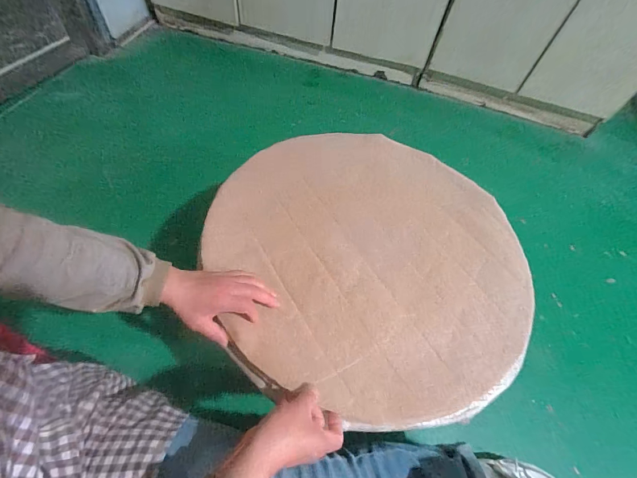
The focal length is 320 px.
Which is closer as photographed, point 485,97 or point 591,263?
point 591,263

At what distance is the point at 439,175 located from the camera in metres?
0.658

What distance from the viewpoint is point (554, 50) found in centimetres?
107.8

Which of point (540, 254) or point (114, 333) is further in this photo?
point (540, 254)

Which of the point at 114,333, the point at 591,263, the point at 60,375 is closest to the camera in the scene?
the point at 60,375

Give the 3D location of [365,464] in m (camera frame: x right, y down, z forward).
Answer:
(0.064, 0.302, 0.430)

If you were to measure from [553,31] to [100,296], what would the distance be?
56.48 inches

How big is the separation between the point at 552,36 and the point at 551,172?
0.441 metres

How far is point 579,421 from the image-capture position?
68.0 centimetres

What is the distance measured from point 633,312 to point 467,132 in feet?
2.641

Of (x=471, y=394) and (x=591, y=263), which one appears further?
(x=591, y=263)

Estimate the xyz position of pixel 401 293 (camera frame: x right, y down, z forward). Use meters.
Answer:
(0.132, 0.087, 0.510)

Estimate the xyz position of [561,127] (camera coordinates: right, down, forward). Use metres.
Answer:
(0.919, -0.424, 1.212)

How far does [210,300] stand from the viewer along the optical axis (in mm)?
416

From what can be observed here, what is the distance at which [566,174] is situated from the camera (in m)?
1.102

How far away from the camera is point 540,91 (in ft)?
3.836

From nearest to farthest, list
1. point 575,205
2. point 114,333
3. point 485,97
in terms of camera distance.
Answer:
point 114,333 < point 575,205 < point 485,97

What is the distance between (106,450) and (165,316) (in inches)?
17.08

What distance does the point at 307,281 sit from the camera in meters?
0.507

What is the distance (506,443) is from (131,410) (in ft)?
2.394

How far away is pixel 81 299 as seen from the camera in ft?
1.228

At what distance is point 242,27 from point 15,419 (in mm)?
1416

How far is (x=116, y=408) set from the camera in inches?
15.73
